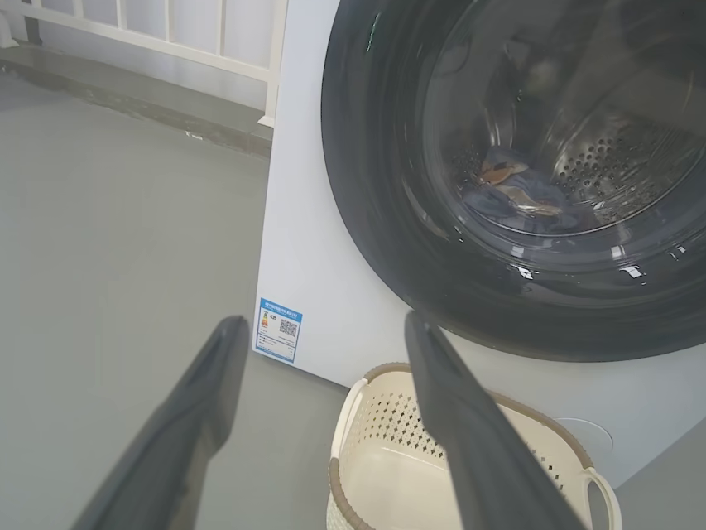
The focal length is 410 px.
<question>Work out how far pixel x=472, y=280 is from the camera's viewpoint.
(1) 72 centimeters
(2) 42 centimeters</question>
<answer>2</answer>
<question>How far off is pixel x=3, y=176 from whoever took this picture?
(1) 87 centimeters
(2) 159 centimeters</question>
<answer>1</answer>
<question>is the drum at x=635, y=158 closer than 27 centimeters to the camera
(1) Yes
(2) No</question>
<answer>2</answer>
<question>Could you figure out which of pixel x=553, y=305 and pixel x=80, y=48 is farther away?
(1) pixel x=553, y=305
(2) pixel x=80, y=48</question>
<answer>2</answer>
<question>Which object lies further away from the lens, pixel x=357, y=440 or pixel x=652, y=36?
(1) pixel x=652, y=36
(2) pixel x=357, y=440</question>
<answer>2</answer>
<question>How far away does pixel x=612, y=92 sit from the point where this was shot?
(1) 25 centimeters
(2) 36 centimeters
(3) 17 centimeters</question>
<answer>2</answer>
